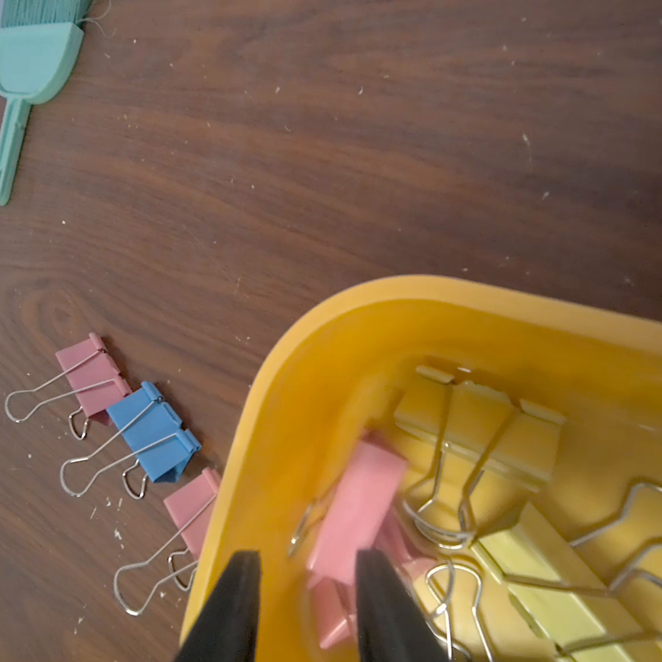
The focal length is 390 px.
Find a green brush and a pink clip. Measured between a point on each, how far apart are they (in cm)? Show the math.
Green brush: at (37, 42), depth ≈ 32.2 cm
Pink clip: at (371, 478), depth ≈ 14.5 cm
Difference in the image plane ≈ 37.1 cm
Depth difference = 32.2 - 14.5 = 17.7 cm
Total distance = √(difference in the image plane² + depth difference²) = √(37.1² + 17.7²) = 41.1 cm
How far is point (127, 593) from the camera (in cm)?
22.7
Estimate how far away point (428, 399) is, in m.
0.144
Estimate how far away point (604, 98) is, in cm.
14.2
